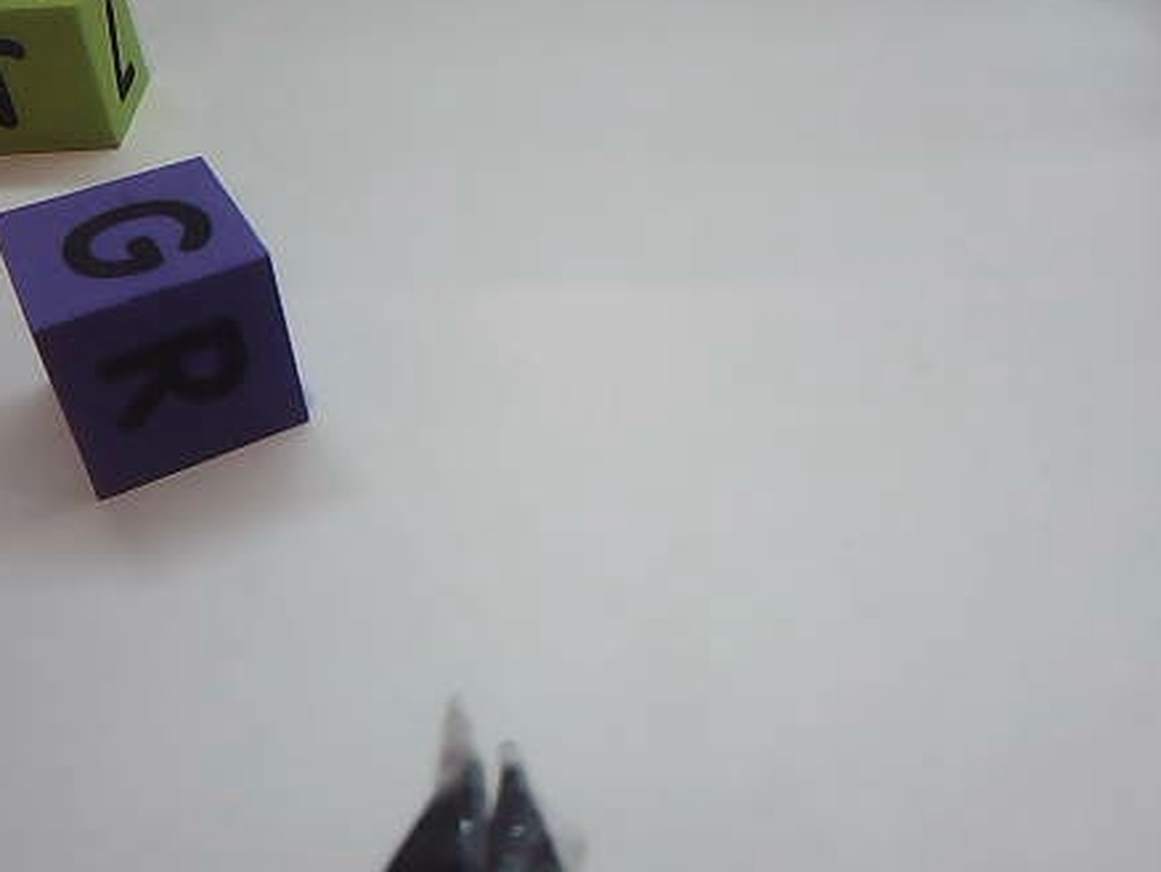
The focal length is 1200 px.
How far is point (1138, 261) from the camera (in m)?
0.337
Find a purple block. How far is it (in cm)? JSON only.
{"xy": [149, 324], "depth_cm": 25.5}
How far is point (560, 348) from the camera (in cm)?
31.2
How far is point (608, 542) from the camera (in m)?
0.260
